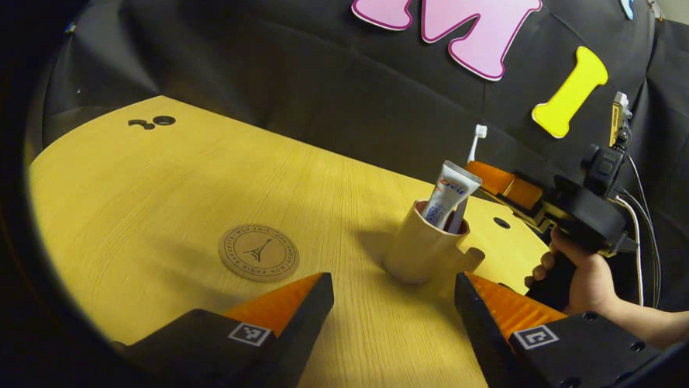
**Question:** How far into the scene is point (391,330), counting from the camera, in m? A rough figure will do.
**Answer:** The distance from the camera to point (391,330) is 0.21 metres.

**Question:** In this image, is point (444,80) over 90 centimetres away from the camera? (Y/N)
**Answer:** N

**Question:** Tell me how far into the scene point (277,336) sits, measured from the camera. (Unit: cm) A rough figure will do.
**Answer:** The z-distance from the camera to point (277,336) is 9 centimetres.

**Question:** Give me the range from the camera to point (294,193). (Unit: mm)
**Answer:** The z-distance from the camera to point (294,193) is 375 millimetres.

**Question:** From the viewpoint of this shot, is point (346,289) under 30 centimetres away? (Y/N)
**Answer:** Y

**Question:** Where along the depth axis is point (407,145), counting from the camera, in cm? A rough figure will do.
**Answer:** The distance between the lens and point (407,145) is 53 centimetres.

